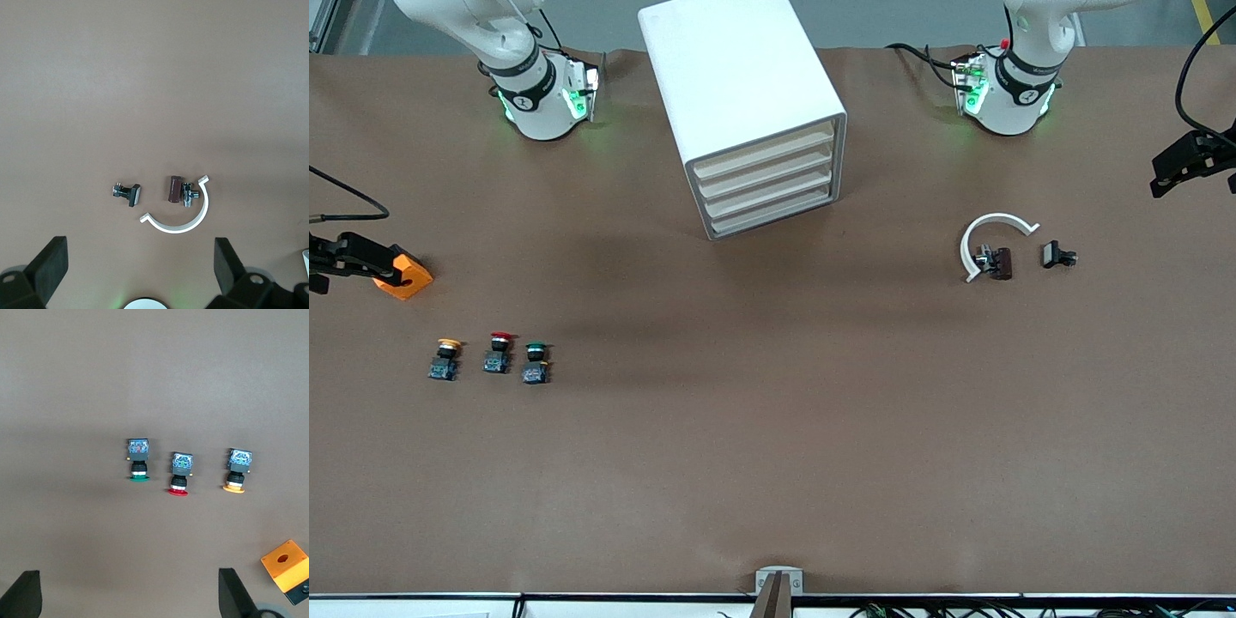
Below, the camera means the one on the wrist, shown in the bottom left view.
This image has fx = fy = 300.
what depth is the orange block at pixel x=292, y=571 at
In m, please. Roughly 0.519 m.
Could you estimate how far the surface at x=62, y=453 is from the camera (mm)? It's 573 mm away.
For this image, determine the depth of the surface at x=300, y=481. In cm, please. 56.4 cm or so.
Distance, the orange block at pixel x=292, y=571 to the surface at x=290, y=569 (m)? Just about 0.004 m.
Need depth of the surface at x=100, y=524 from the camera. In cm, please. It's roughly 59.6 cm from the lens.
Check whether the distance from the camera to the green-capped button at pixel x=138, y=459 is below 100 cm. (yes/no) Yes.
